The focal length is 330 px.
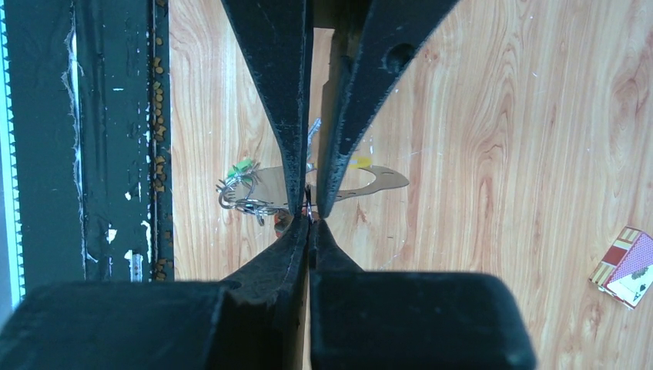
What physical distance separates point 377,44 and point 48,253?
1.278 feet

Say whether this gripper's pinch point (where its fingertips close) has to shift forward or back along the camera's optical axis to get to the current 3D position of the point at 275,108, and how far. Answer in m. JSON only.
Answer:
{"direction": "back", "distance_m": 0.053}

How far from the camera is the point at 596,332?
0.463 m

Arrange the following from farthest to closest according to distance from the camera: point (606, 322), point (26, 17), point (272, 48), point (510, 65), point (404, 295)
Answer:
point (606, 322) > point (510, 65) > point (26, 17) > point (272, 48) > point (404, 295)

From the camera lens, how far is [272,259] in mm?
94

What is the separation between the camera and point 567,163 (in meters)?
0.415

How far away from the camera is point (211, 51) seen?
1.075ft

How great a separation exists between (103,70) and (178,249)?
190mm

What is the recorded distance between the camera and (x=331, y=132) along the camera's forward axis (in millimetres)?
108

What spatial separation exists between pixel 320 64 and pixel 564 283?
1.409ft

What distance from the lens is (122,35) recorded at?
31.2 centimetres

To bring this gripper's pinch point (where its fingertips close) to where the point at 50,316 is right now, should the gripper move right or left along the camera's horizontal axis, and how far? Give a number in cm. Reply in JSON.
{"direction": "left", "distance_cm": 2.1}

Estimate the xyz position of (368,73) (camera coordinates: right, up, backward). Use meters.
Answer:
(0.012, 0.029, -0.087)

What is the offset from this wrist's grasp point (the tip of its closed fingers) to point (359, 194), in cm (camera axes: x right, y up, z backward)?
(4.6, 0.5, -22.3)

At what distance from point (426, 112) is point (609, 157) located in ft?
0.864

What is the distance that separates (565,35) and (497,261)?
286 millimetres

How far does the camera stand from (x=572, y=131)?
0.410 m

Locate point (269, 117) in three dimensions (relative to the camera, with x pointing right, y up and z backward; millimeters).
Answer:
(-16, 20, -100)

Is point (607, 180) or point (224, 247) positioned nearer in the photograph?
point (224, 247)

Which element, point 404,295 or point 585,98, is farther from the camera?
point 585,98

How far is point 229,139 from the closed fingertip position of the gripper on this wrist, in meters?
0.222

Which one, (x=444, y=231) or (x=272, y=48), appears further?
(x=444, y=231)

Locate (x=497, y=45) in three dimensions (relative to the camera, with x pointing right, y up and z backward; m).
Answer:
(0.200, 0.158, -0.377)

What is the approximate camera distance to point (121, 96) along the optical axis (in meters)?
0.320

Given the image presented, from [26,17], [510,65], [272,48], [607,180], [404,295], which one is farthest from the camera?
[607,180]

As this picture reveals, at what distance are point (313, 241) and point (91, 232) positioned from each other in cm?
32.0

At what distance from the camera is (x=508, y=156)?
15.73 inches
